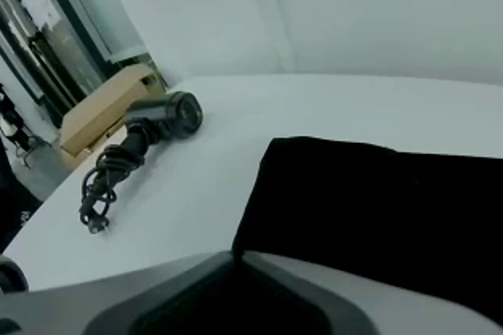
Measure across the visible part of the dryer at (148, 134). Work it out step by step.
Actual span ≈ 21.8 cm
Opposite edges: (80, 207), (188, 92)
Apparent span = √((188 − 80)² + (207 − 92)²) = 158 px
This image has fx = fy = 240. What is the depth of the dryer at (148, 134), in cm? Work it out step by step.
Depth = focal length × actual span ÷ apparent span = 240 × 21.8 ÷ 158 = 33.1 cm
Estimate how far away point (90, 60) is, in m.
1.340
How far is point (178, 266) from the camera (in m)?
0.095
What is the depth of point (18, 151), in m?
2.996
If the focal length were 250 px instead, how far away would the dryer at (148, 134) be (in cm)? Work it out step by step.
Depth = focal length × actual span ÷ apparent span = 250 × 21.8 ÷ 158 = 34.5 cm
